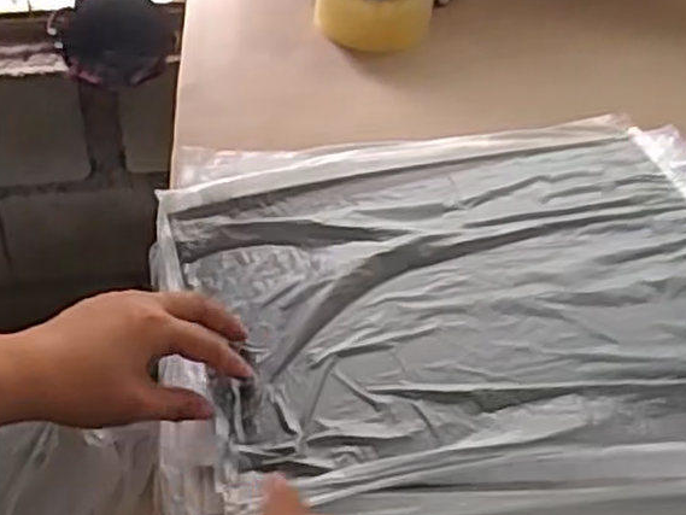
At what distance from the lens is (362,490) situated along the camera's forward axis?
18.75 inches

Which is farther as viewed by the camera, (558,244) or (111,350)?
(558,244)

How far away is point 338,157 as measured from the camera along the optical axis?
665 millimetres

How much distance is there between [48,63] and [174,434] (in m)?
0.832

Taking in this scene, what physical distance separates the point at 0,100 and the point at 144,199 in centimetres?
26.8

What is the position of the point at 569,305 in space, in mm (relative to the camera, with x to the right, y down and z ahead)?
(146, 32, 584)

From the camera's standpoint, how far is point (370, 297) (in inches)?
22.63

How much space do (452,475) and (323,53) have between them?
50.6 cm

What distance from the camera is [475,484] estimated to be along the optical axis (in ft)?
1.605

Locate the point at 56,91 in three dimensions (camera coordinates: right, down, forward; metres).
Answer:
(-0.408, -0.236, 1.194)

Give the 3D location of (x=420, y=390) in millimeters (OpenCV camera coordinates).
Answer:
(45, 80, 528)

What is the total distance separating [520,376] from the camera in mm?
539

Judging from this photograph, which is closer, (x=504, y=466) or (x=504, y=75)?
(x=504, y=466)

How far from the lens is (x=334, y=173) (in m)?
0.656

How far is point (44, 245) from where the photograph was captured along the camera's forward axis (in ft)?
4.467

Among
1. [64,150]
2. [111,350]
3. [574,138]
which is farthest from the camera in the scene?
[64,150]

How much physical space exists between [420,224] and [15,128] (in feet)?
2.683

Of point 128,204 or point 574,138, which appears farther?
point 128,204

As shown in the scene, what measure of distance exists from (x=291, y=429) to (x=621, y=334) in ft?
0.727

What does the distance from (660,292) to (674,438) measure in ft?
0.386

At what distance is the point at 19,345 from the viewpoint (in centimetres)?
44.2

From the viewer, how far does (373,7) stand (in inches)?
34.26

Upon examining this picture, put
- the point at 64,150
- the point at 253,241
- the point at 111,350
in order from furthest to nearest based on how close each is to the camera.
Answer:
1. the point at 64,150
2. the point at 253,241
3. the point at 111,350
